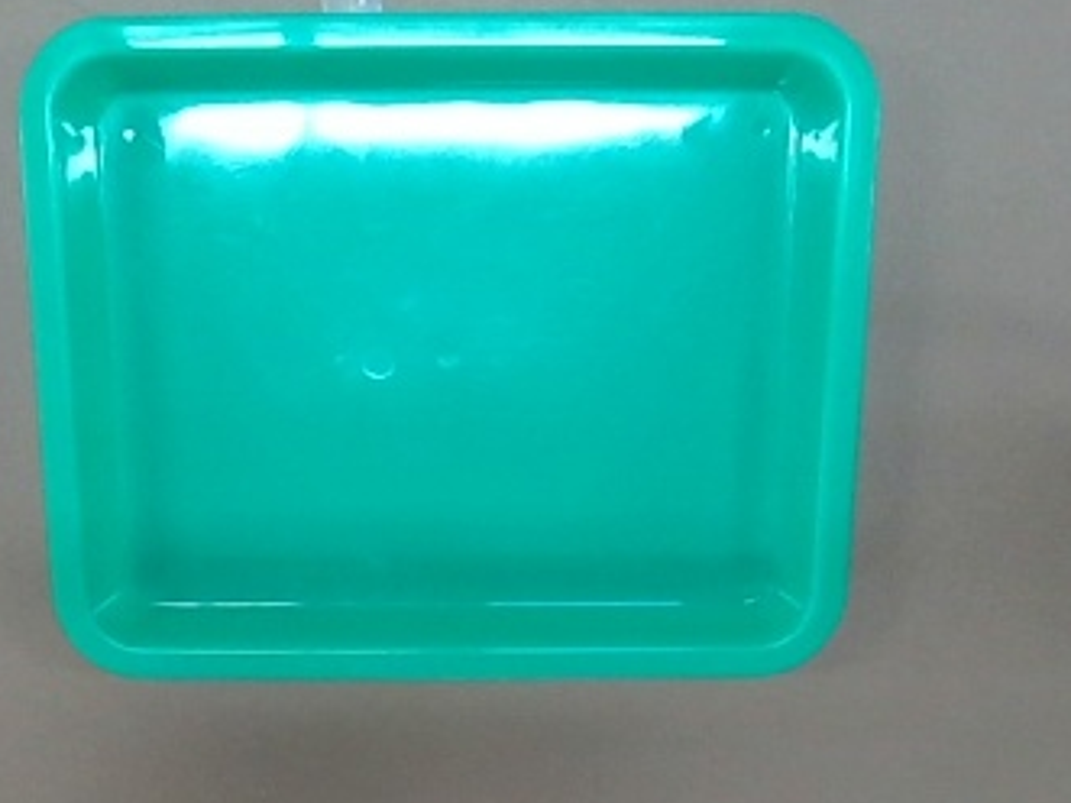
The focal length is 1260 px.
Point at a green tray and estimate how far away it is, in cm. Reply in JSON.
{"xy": [454, 325], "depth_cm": 52.7}
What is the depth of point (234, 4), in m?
0.500
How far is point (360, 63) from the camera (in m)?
0.488
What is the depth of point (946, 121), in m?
0.510
